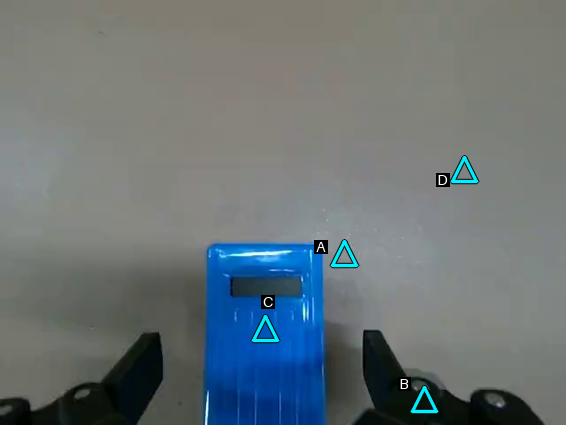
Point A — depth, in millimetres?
roughly 180 mm
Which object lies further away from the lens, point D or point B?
point D
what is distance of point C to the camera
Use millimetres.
roughly 140 mm
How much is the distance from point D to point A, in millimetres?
roughly 83 mm
